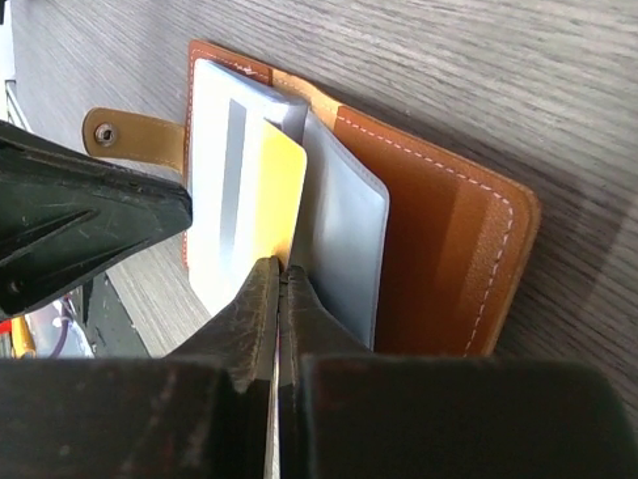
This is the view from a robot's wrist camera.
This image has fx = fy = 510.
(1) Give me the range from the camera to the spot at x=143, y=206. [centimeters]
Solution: Approximately 19.4 cm.
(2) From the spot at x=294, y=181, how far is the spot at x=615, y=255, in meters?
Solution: Approximately 0.076 m.
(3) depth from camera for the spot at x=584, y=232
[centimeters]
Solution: Approximately 9.5 cm.
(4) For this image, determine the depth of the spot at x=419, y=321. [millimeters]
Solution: Approximately 119 mm.
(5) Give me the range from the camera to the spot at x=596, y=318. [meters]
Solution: Approximately 0.096 m.
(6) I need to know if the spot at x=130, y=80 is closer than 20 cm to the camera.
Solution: Nope.
